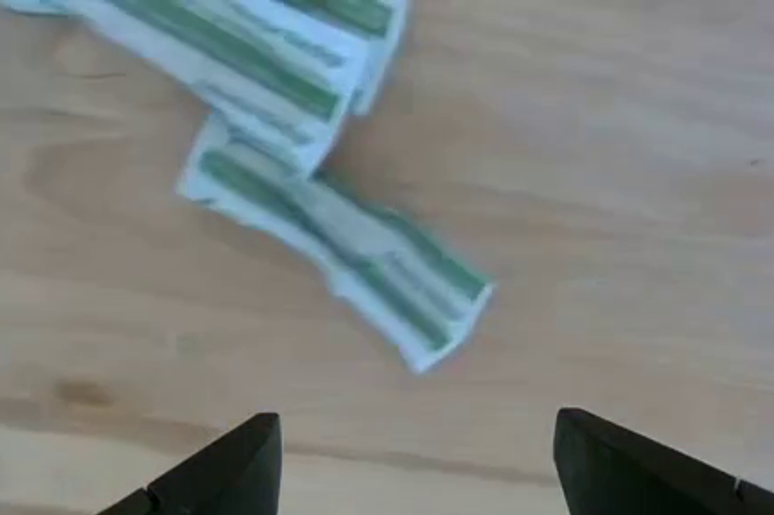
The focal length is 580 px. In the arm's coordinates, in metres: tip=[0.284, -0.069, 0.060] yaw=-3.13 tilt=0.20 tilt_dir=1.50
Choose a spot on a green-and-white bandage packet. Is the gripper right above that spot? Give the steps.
Green-and-white bandage packet: at (404, 280)
Spot straight below the gripper: (401, 288)
Offset right in the image: about 0.000 m
Offset up in the image: about 0.002 m
Image right, in the arm's axes = (cos(yaw), sin(yaw)) = (cos(-3.13), sin(-3.13)) = (-1.000, -0.012)
Image up, in the arm's axes = (-sin(yaw), cos(yaw)) = (0.012, -1.000)
Move = offset right * image right + offset up * image up = 0.000 * (-1.000, -0.012) + 0.002 * (0.012, -1.000) = (0.000, -0.002) m
Goal = tip + move = (0.284, -0.069) + (0.000, -0.002) = (0.284, -0.071) m
Distance to move = sqrt(0.000^2 + (-0.002)^2) = 0.002 m
Lined up (within 0.02 m)? 0.002 < 0.02, so yes
